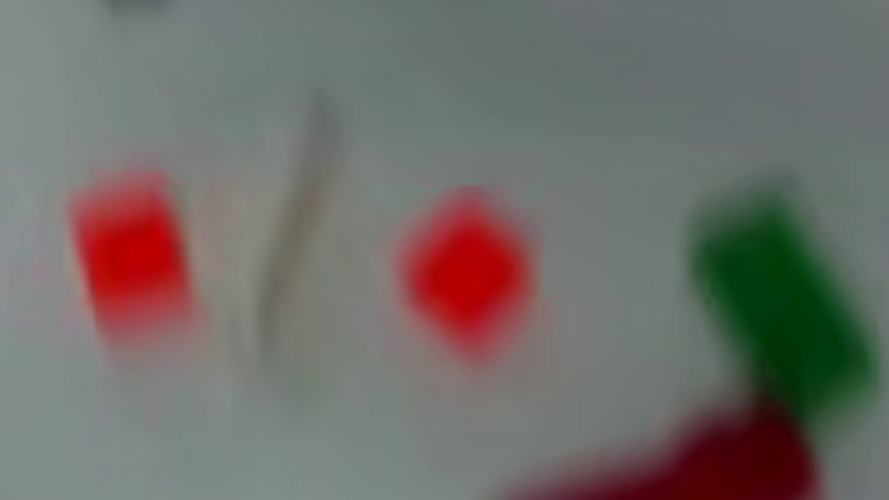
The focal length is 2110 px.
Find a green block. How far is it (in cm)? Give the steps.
Location: (785, 312)
Edge pixels: (719, 210), (845, 407)
Span in the image = √((845 - 719)² + (407 - 210)²) = 234 px
True span ≈ 3.6 cm
Depth = focal length · true span / span in the image = 2110 · 3.6 / 234 = 32.5 cm
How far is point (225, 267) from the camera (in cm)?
32.9
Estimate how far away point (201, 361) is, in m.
0.323
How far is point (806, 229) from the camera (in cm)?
32.2
